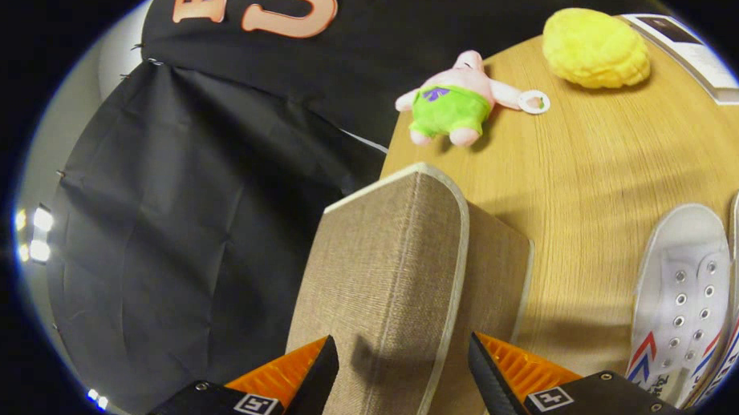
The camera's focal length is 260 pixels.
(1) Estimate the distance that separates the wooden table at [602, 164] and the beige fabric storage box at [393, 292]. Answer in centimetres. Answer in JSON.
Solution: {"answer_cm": 28.2}
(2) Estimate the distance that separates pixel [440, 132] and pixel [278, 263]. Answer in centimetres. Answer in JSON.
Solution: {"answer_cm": 75.5}
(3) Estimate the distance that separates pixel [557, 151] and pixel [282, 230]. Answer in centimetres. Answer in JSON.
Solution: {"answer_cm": 88.3}
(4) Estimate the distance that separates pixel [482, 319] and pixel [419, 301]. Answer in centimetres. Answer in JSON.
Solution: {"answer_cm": 9.0}
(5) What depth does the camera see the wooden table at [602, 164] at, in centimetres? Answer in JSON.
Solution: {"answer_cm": 21.0}
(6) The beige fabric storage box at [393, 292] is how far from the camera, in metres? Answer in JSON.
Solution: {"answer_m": 0.167}
